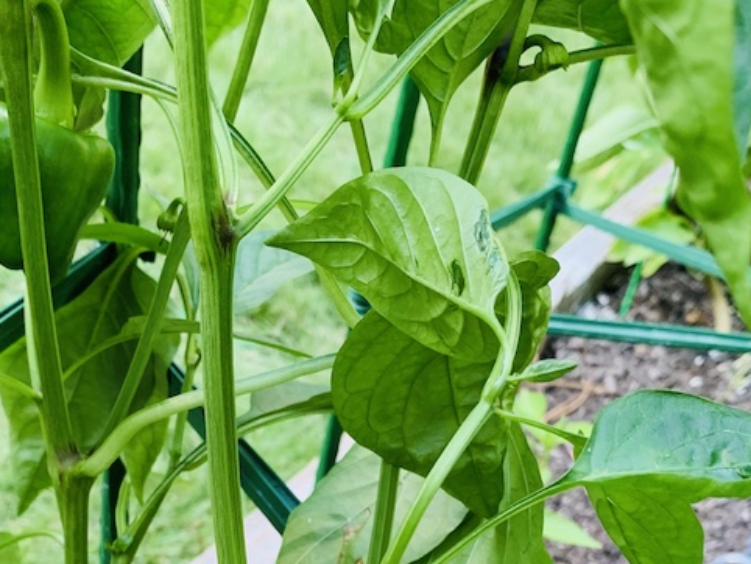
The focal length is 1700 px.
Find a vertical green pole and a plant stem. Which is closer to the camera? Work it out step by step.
Vertical green pole: pixel (567, 156), depth ≈ 111.5 cm
Plant stem: pixel (248, 44), depth ≈ 55.8 cm
Depths: 55.8 < 111.5
Closer to the camera: plant stem
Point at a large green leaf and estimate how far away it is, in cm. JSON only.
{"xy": [678, 475], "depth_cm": 42.7}
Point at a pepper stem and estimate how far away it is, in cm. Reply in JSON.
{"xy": [52, 58], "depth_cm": 51.1}
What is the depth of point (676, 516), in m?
0.48
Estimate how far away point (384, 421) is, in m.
0.51
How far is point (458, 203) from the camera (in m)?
0.46
